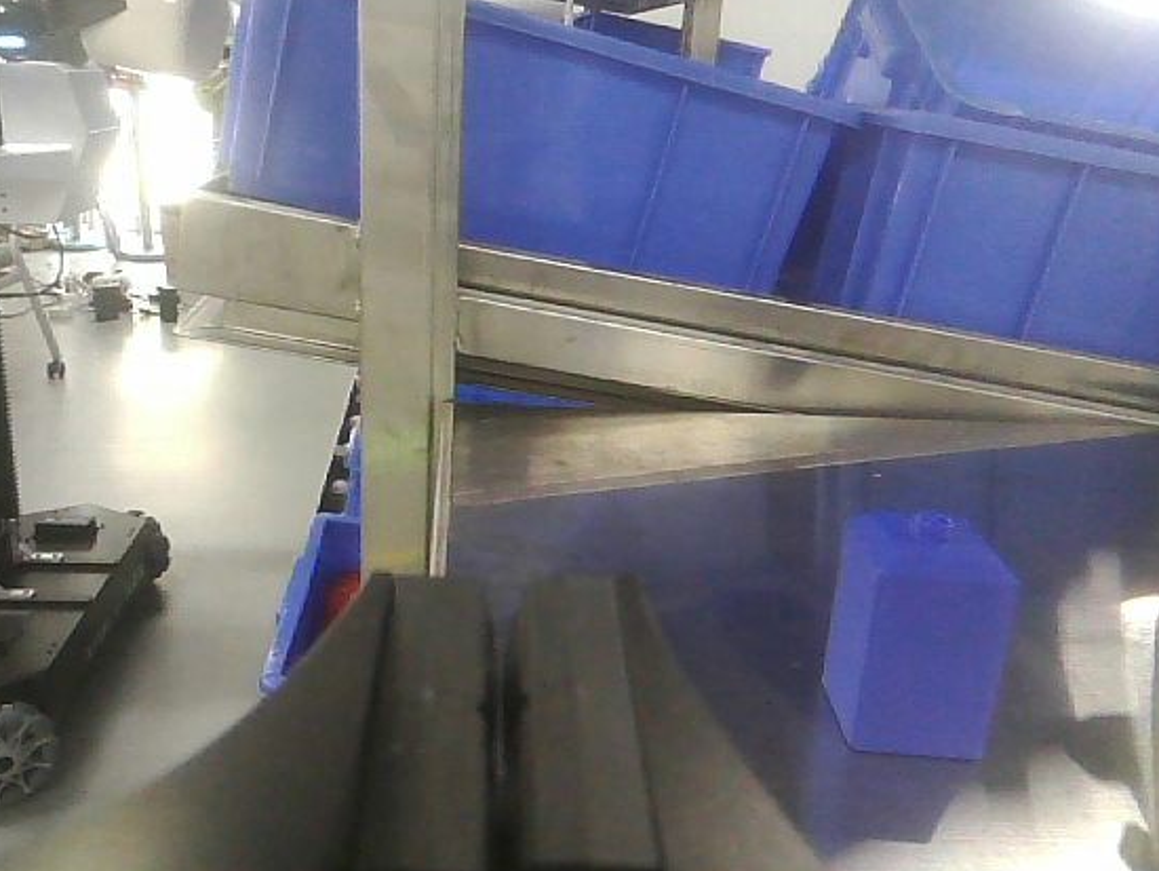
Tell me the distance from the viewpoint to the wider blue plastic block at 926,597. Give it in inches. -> 13.0
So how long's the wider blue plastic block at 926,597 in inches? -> 3.1
